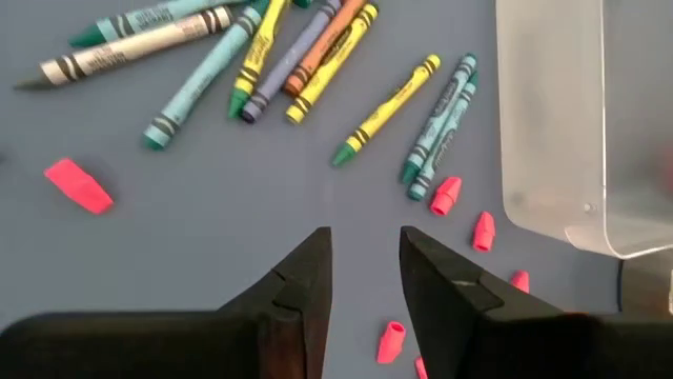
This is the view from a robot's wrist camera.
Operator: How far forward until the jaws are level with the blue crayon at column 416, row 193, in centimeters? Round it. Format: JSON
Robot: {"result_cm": 9}
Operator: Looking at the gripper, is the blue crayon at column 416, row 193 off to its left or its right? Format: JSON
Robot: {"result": "right"}
